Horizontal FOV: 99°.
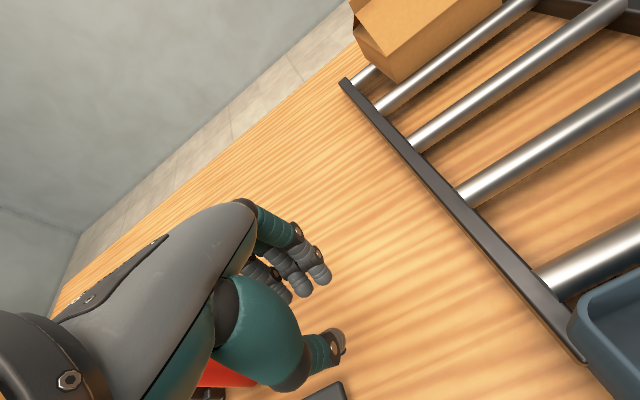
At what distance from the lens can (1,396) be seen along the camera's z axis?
0.043 m

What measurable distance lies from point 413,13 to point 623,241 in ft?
0.864

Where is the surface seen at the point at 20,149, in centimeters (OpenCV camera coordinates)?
(-295.1, -49.8, 271.1)

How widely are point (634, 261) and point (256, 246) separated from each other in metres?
0.212

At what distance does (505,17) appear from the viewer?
289 mm

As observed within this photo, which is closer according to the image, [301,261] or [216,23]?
[301,261]

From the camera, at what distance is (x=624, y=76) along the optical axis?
0.733 feet

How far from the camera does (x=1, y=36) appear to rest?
2147mm

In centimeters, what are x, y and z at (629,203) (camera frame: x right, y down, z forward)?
(20.6, 0.2, 18.3)

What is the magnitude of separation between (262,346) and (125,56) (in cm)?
320.4

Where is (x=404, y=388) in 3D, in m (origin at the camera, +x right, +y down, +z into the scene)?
(0.062, 0.137, 0.200)

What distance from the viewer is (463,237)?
0.230 m

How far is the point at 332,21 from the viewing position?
2.558 metres

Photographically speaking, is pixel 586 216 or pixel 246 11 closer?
pixel 586 216

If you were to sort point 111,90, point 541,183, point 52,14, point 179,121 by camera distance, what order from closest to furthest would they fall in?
point 541,183 < point 52,14 < point 111,90 < point 179,121

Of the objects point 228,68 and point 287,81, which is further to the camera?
point 228,68

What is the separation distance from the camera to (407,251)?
9.84 inches

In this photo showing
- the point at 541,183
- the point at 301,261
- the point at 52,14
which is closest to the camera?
the point at 301,261

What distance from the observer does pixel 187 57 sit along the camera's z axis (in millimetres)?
2590

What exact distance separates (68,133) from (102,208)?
3.384ft

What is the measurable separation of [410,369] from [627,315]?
0.132 meters

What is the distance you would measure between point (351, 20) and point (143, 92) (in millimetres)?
2074

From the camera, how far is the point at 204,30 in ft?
8.161
